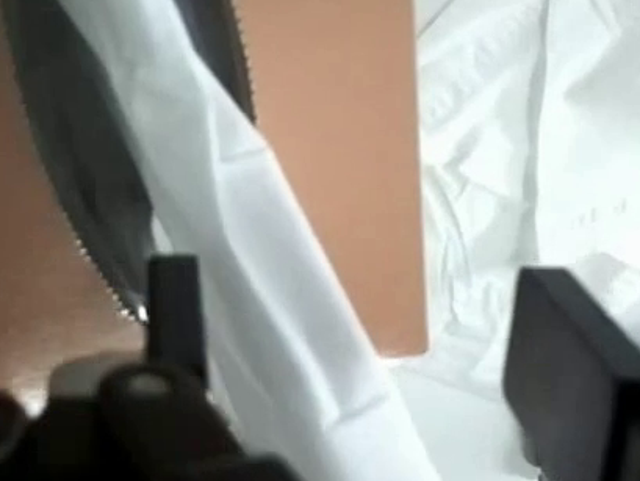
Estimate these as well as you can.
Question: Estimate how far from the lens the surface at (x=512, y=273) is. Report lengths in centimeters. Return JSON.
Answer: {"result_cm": 52.0}

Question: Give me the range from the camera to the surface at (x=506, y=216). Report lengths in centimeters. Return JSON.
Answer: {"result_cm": 49.1}

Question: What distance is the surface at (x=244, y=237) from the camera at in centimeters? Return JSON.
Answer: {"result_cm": 16.9}

